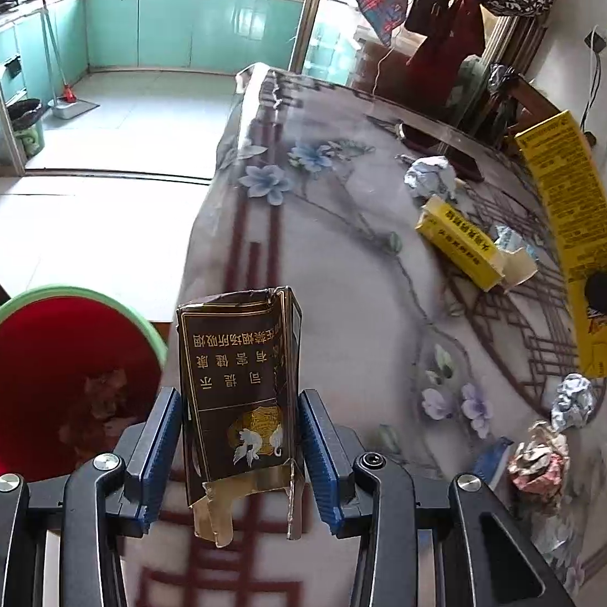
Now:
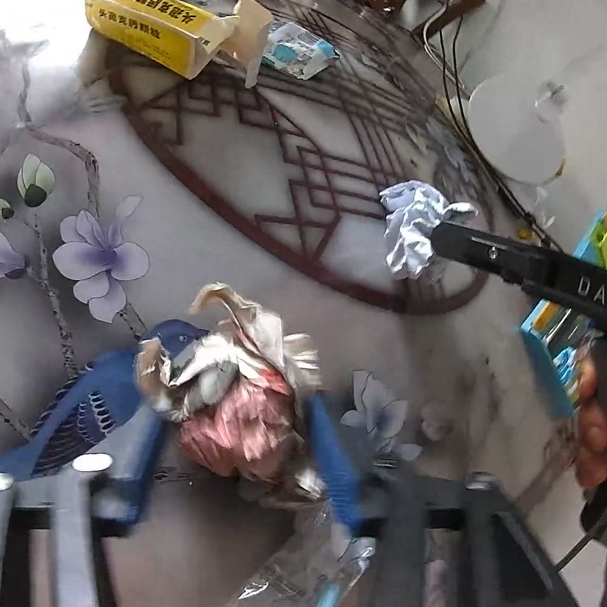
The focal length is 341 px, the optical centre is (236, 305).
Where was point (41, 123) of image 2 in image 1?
[433, 319]
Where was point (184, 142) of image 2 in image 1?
[493, 340]
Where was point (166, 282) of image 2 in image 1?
[499, 419]
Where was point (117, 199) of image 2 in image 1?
[479, 376]
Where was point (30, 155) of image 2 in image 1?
[437, 344]
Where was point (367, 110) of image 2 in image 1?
[546, 294]
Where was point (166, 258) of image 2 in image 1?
[498, 407]
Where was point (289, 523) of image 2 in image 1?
[529, 529]
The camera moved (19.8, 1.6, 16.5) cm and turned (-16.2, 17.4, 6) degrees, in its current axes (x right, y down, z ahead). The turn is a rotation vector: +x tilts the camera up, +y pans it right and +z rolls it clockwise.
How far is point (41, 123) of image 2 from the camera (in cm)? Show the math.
Match in image 1: (433, 319)
Lens distortion: too large to triangulate
Depth ~ 14.8 cm
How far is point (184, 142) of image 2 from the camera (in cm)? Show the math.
Match in image 1: (493, 340)
Lens distortion: too large to triangulate
Depth ~ 17.5 cm
